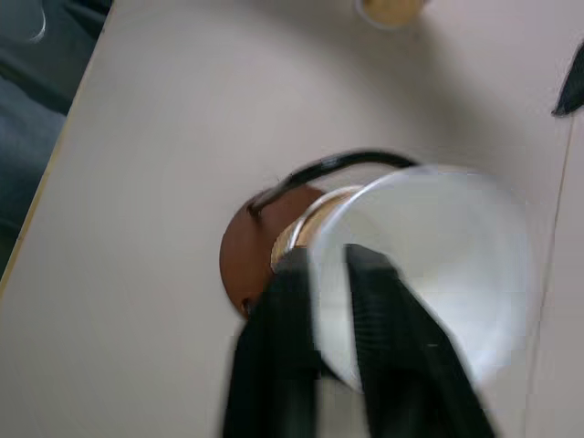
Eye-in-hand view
Depth-wise, of point (421, 20) and point (190, 285), the nearer is point (190, 285).
Point (450, 55) sits 0.320 meters from the camera.
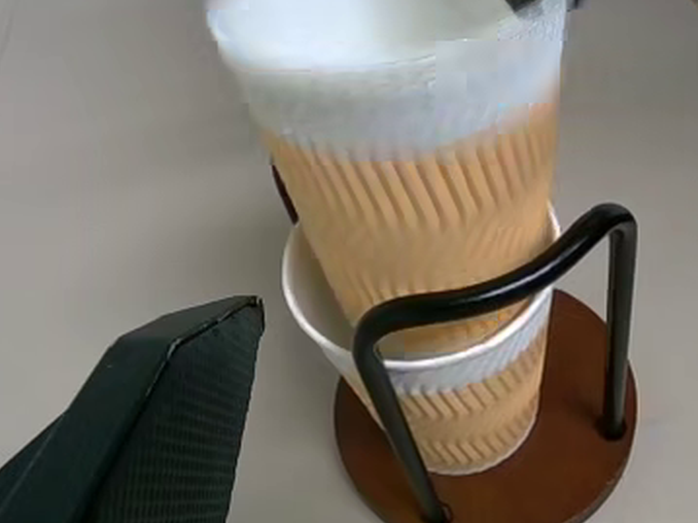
Depth-wise, of point (32, 107) and point (488, 170), the nearer is point (488, 170).
Point (183, 372) sits 0.080 meters from the camera.
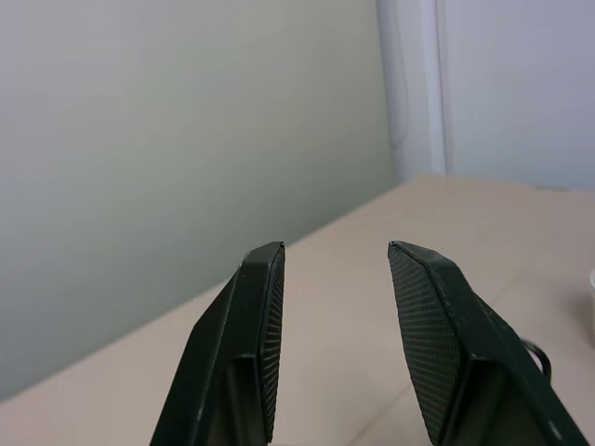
Depth-wise, of point (456, 299) and point (426, 100), the nearer is point (456, 299).
Point (409, 356) sits 0.088 meters from the camera.
